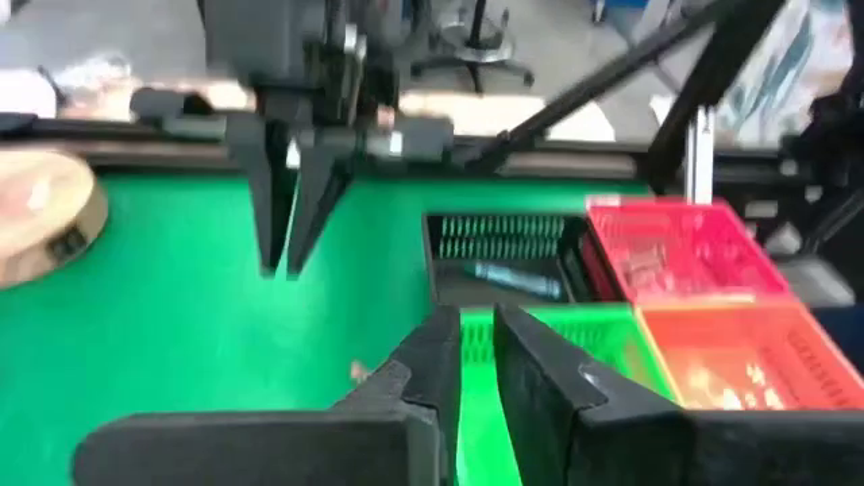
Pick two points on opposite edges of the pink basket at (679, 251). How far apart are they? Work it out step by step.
Physical size ~ 16.3 cm
Opposite edges: (583, 251), (760, 248)
Size in the image = sqrt((760 - 583)**2 + (251 - 248)**2) = 177 px
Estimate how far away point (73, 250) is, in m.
0.36
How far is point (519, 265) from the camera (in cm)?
41.4
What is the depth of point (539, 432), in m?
0.07
